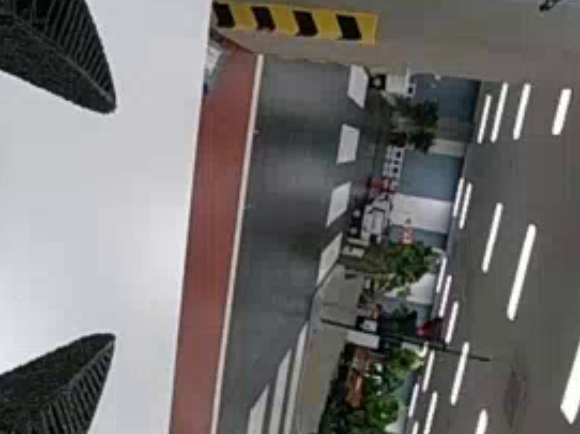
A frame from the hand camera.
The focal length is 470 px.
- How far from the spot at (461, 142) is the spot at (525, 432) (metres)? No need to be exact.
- ~11.1m.
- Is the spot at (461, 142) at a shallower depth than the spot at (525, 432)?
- No.
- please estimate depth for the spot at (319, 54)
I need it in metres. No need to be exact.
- ~2.5m.
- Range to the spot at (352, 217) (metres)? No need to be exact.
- ~9.7m.
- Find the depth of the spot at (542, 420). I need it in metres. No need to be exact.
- ~4.4m.
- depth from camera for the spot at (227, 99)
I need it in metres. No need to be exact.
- ~2.7m.
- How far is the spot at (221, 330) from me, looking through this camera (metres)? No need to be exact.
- ~3.4m.
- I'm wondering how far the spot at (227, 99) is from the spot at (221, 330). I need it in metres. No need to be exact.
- ~1.6m.
